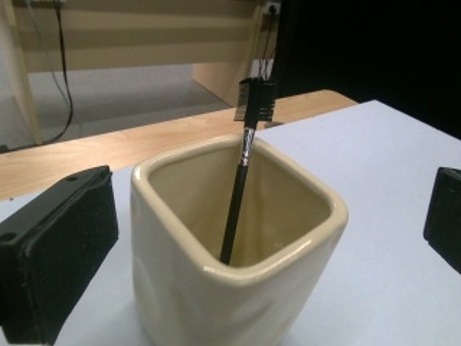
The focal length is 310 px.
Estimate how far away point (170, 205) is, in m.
0.169
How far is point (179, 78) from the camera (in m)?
2.394
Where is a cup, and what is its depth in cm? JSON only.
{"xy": [211, 303], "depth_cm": 11.0}
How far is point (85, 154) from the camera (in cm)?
35.0
